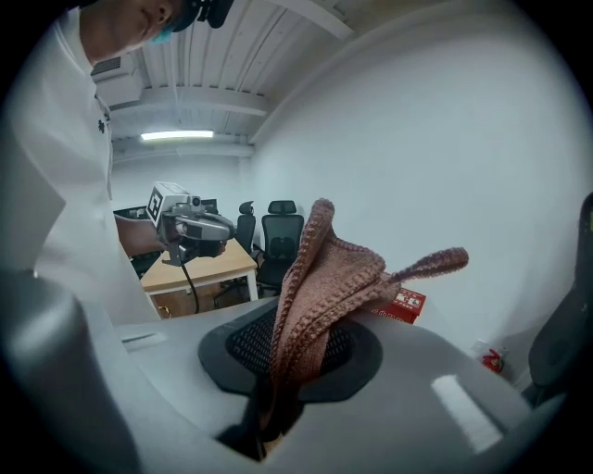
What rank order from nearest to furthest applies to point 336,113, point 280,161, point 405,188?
1. point 405,188
2. point 336,113
3. point 280,161

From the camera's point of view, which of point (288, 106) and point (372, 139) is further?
point (288, 106)

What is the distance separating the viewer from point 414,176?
0.621 m

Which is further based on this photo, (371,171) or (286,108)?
(286,108)

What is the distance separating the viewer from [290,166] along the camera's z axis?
1.614 metres

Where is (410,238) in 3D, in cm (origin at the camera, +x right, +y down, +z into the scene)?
(66.7, 1.6, 68.7)

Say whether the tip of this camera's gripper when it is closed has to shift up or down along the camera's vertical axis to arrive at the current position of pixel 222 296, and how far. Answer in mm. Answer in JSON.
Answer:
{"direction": "down", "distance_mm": 758}

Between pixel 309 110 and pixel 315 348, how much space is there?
187.4 cm

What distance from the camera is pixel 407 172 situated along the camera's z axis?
2.139ft

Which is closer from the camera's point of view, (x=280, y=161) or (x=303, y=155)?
(x=303, y=155)

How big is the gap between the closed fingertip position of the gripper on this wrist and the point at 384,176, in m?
0.984

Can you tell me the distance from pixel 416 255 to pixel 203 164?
3.723 meters

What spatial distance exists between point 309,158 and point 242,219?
980 mm

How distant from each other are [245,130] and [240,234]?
2.449 metres

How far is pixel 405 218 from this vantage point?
0.700m

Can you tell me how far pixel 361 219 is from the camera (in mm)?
949

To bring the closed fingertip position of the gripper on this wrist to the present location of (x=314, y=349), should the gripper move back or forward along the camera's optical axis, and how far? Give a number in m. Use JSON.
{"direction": "back", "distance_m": 0.042}

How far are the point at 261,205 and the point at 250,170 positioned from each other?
1001 mm

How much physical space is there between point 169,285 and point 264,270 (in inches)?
34.02

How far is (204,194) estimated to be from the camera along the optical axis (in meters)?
2.692

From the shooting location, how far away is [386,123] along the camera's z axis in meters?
0.678

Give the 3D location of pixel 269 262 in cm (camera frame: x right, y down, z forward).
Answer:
(-28.9, 28.9, 147.3)

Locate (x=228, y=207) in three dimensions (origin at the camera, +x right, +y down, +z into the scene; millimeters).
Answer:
(-1544, -636, 2982)

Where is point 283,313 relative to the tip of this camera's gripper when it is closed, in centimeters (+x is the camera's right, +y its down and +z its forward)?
(-0.1, -0.7, -3.0)

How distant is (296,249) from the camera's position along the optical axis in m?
1.488

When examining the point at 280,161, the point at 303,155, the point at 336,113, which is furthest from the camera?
the point at 280,161

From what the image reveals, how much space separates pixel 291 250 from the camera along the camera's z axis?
148.6 cm
